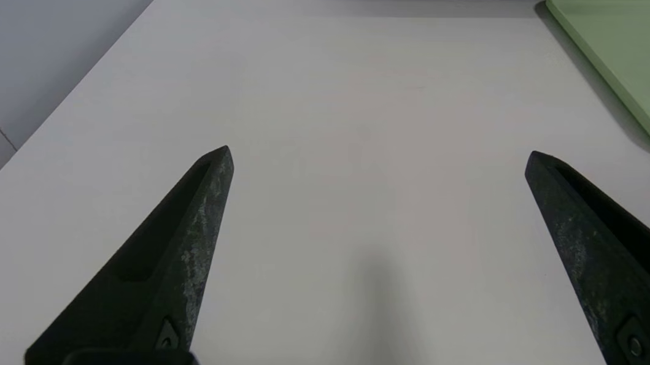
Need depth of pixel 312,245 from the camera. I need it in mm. 210 millimetres
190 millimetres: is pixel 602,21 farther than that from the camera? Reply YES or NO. YES
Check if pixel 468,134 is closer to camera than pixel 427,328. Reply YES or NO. NO
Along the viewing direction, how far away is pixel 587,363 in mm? 161 millimetres
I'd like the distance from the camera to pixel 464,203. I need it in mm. 223 millimetres
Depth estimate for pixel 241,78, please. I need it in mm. 326 millimetres
